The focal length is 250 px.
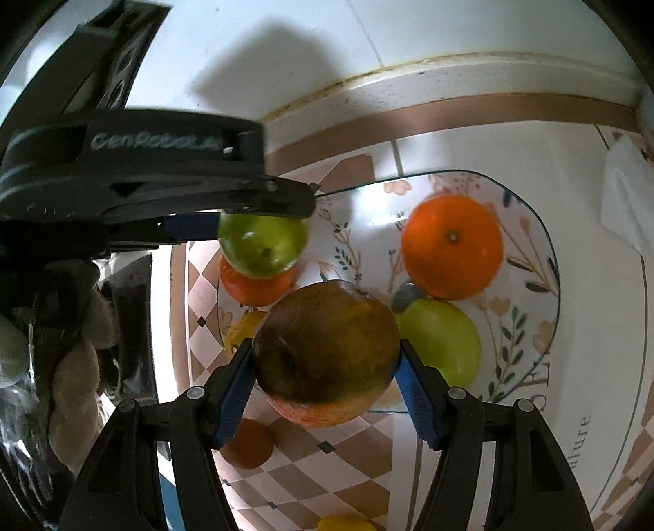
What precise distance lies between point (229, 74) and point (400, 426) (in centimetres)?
32.1

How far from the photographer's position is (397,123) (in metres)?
0.193

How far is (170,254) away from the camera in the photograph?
13.59 inches

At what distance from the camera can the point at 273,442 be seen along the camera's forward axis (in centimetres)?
22.2

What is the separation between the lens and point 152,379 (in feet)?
1.151

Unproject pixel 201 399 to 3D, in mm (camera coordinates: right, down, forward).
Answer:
(-39, 39, 66)

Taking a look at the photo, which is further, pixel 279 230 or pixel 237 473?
pixel 237 473

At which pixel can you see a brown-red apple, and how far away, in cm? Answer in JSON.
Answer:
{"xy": [325, 353], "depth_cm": 8.2}

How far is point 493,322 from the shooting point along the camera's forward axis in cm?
14.0

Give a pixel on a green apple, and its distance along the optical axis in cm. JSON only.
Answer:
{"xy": [444, 343], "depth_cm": 11.6}

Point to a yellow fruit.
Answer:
[346,523]

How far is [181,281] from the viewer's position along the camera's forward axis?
0.319 m

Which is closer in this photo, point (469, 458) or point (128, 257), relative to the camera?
point (469, 458)

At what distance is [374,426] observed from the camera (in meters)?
0.179

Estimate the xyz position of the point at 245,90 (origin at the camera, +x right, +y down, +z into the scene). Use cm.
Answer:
(-7.1, -16.8, 17.2)

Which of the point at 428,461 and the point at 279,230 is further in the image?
the point at 428,461

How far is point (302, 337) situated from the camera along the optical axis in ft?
0.281

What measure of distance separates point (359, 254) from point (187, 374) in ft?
0.949

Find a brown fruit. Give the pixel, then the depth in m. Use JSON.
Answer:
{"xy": [247, 447], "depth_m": 0.186}

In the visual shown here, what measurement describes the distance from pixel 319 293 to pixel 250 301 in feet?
0.364

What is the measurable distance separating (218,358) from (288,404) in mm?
220
